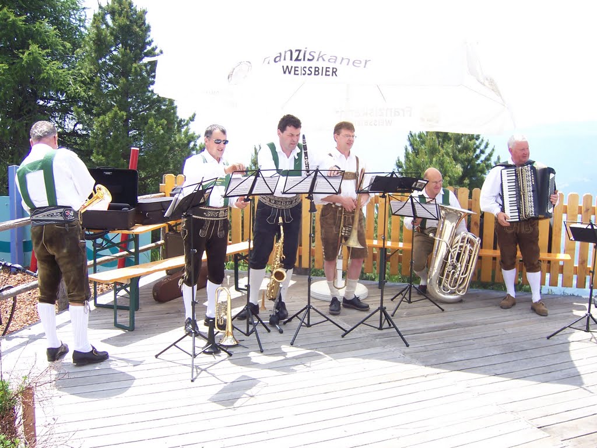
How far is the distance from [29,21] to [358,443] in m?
27.2

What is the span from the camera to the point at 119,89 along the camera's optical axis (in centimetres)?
1836

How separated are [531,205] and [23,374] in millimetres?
5134

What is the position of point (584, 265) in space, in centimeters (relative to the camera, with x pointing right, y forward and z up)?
(368, 675, -54)

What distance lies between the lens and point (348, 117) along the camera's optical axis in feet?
19.9

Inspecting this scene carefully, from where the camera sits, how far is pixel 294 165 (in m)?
5.06

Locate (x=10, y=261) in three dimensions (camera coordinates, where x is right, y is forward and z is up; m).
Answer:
(-5.22, 9.48, -0.67)

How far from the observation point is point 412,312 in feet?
19.4

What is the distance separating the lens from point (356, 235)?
5.42 metres

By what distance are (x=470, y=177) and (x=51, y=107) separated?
67.6 feet

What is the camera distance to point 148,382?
405 centimetres

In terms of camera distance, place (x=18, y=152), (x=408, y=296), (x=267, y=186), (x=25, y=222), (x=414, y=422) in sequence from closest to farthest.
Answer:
(x=414, y=422) → (x=267, y=186) → (x=25, y=222) → (x=408, y=296) → (x=18, y=152)

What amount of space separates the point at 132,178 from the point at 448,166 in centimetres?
511

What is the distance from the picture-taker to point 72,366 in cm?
433

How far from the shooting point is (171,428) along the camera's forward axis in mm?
3395

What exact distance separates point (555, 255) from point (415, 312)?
6.92 ft

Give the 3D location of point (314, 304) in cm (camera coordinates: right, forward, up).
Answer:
(19, 608, -94)

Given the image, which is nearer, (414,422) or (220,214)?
(414,422)

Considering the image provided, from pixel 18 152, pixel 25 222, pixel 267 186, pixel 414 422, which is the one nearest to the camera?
pixel 414 422

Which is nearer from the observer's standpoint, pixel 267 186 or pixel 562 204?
pixel 267 186

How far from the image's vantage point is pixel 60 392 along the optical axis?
12.6 ft

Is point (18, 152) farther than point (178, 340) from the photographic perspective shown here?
Yes

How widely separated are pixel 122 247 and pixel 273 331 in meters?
2.58
